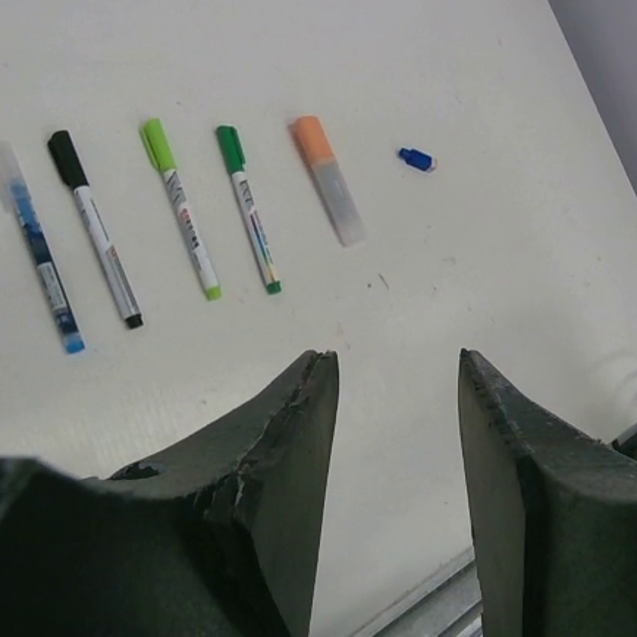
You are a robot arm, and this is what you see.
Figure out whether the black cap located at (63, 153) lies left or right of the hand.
left

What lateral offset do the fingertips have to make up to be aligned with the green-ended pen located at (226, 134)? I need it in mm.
left: 136 mm

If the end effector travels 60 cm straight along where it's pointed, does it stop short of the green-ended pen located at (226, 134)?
nope

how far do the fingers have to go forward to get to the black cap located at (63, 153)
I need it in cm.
22.5 cm

